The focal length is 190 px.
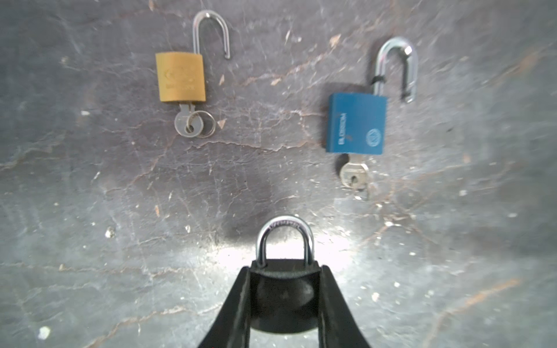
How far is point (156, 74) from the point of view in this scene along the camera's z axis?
116 mm

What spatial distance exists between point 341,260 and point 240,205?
0.084 meters

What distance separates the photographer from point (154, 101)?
0.384 ft

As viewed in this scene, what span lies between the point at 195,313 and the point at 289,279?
9.6cm

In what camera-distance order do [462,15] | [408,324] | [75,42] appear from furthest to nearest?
[408,324]
[462,15]
[75,42]

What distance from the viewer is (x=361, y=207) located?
142 millimetres

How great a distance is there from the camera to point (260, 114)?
0.126 m

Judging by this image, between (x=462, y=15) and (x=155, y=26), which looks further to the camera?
(x=462, y=15)

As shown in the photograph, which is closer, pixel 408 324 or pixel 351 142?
pixel 351 142

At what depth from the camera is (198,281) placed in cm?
13.2

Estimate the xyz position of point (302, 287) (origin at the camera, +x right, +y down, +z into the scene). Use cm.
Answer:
(0.8, 4.7, 8.2)

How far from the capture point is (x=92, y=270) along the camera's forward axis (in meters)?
0.123

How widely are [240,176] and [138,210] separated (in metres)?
0.067

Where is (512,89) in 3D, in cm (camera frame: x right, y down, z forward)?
(17.5, -5.6, 14.7)

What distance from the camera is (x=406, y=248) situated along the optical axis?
0.491 feet

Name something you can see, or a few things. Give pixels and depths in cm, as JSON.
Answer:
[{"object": "brass padlock", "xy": [180, 77], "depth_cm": 10.8}]

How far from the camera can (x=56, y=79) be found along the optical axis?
0.110 metres
